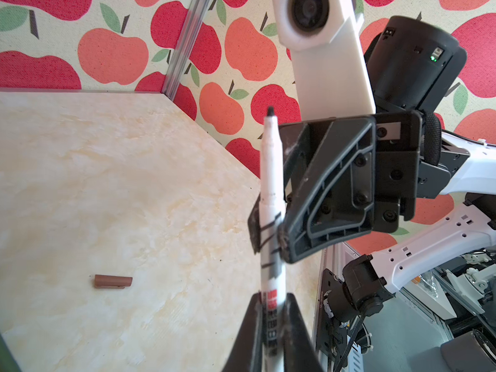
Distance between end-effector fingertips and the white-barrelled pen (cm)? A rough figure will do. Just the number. 6
